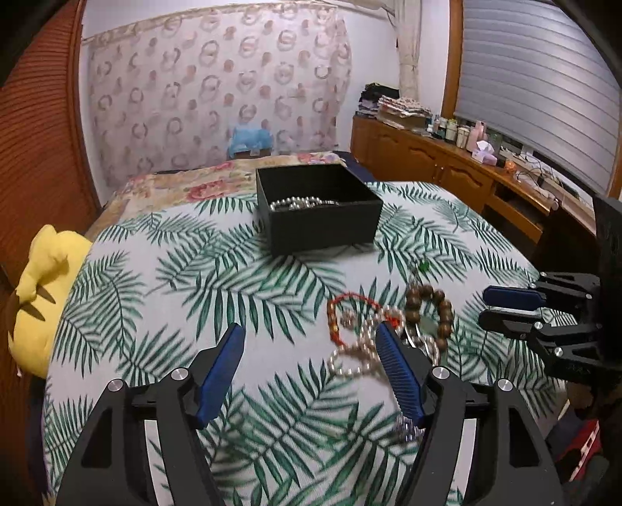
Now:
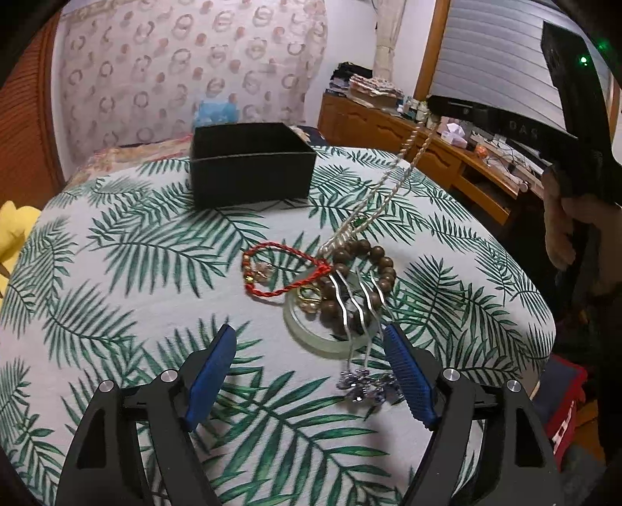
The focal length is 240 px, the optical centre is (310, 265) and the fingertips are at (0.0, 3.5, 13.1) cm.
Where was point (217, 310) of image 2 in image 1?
[312, 355]
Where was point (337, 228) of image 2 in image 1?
[404, 272]
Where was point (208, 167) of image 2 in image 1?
[285, 217]
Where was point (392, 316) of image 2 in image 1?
[454, 350]
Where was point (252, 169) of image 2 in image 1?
[328, 219]
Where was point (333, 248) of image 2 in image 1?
[404, 294]
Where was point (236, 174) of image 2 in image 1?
[313, 224]
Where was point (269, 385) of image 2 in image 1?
[364, 416]
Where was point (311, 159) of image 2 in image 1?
[379, 208]
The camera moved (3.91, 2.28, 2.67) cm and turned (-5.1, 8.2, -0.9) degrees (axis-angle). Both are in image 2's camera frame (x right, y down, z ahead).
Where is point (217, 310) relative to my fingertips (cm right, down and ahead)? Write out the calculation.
Match in image 1: (312, 355)
Lens distortion: too large to triangulate
Depth by eye ≈ 15.4 cm
Right of the camera ≈ -6.4 cm
Down from the camera ≈ 3.1 cm
Offset = (right, down, depth) - fingertips = (-6.4, 3.1, 15.4) - (0.0, 3.5, 13.1) = (-6.4, -0.4, 2.3) cm
Between the fingers? no
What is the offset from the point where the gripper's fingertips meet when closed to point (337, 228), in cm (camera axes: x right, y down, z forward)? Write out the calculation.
Match in image 1: (404, 272)
Lens distortion: too large to triangulate
Depth by eye ≈ 23.8 cm
Right of the camera = (x - centre x) × depth / focal length = (337 - 310) × 23.8 / 240 = 2.7 cm
Down from the camera = (y - centre y) × depth / focal length = (228 - 265) × 23.8 / 240 = -3.7 cm
Offset = (right, down, depth) - fingertips = (2.7, -3.7, 23.8) - (0.0, 3.5, 13.1) = (2.7, -7.2, 10.7) cm
Between the fingers? no
